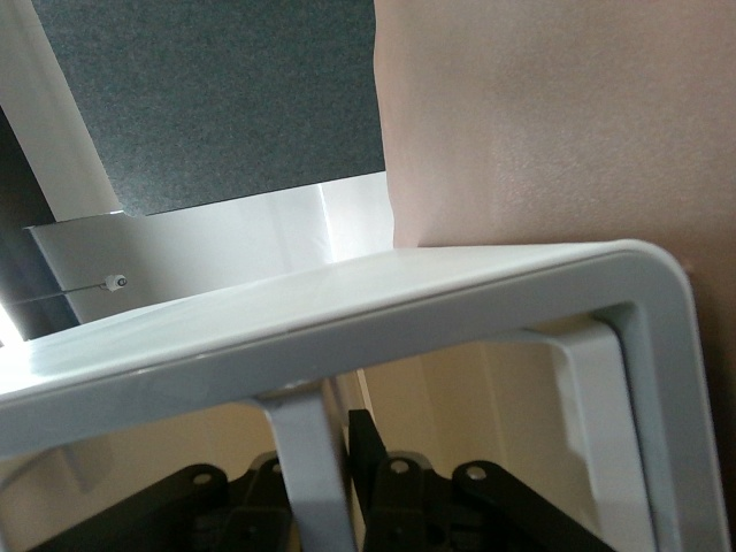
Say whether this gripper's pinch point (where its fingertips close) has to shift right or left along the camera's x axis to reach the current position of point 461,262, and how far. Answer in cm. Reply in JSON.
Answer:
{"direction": "right", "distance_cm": 3.6}

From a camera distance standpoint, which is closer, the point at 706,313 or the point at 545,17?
the point at 706,313

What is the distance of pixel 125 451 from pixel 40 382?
0.050 m

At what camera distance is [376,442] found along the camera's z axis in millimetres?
125

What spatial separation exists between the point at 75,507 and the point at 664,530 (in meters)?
0.143

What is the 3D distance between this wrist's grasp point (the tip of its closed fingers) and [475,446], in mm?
138

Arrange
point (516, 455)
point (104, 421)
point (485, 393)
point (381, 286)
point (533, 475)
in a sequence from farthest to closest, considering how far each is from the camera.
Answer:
point (485, 393) → point (516, 455) → point (533, 475) → point (381, 286) → point (104, 421)

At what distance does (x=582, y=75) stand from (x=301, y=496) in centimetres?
13.4

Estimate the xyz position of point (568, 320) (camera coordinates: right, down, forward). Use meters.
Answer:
(0.044, 0.009, 0.100)

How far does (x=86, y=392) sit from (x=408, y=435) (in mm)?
302

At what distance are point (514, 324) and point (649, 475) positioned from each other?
0.051 metres

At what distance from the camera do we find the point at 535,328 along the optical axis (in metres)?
0.100

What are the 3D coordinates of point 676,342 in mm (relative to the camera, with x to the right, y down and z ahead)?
(64, 13, 93)

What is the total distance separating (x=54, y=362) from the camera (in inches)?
4.62

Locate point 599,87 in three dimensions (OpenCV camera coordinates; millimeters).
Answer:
(62, -52, 119)

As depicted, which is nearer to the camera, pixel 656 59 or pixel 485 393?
pixel 656 59

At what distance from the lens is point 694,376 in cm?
9.4

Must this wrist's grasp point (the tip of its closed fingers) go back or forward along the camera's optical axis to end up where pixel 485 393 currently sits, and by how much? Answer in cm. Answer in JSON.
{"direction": "forward", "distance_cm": 7.0}

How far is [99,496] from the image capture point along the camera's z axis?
121mm

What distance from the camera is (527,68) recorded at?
0.509ft

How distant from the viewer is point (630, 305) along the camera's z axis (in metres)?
0.093

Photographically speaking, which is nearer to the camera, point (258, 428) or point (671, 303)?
point (671, 303)

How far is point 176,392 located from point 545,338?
7.9 cm

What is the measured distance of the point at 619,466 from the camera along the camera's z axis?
0.333 ft

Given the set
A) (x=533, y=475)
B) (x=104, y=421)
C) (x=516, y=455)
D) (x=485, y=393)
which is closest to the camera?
(x=104, y=421)

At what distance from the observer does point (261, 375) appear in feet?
0.284

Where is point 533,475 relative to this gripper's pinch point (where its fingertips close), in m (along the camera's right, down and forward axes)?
(0.074, 0.014, 0.009)
